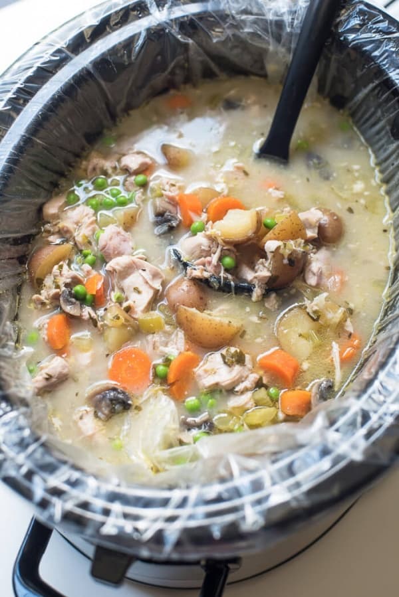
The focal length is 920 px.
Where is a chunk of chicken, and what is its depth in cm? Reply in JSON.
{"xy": [226, 372], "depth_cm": 56.2}
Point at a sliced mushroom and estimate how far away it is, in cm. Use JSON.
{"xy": [109, 401], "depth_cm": 55.5}
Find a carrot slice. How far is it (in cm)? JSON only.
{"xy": [182, 374], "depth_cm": 57.0}
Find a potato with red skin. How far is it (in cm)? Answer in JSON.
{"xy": [46, 261], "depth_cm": 59.9}
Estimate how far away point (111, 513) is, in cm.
45.7
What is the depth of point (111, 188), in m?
0.642
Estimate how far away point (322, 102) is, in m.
0.668
